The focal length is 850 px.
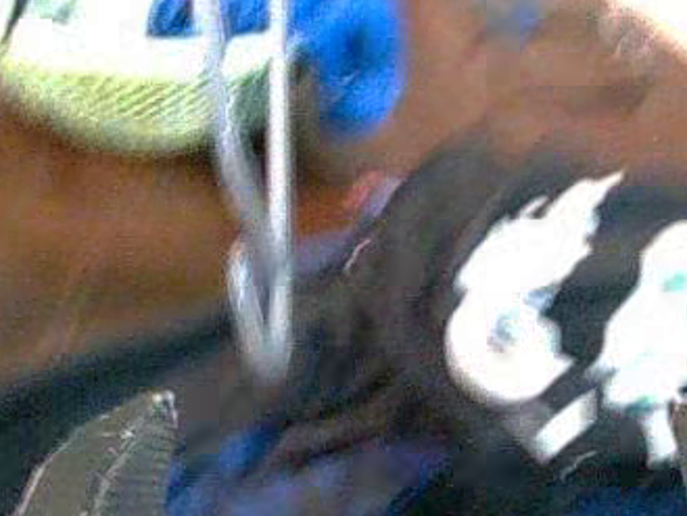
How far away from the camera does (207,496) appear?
0.27 metres

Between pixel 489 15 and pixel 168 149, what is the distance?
1.086 feet

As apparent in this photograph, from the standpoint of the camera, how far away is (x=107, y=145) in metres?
0.54

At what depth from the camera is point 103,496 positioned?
84mm

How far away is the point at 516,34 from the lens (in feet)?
2.35

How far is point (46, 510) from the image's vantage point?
8.1 centimetres

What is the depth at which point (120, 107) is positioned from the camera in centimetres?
49.0

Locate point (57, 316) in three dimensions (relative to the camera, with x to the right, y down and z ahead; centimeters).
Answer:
(-15.2, 3.1, 45.1)

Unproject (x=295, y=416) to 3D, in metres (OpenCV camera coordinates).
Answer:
(-0.017, 0.055, 0.291)

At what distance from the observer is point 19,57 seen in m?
0.46

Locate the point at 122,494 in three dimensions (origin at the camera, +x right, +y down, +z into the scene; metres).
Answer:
(-0.023, 0.025, 0.088)

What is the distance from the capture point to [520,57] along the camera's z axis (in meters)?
0.69

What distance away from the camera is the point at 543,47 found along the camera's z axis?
70.9 cm
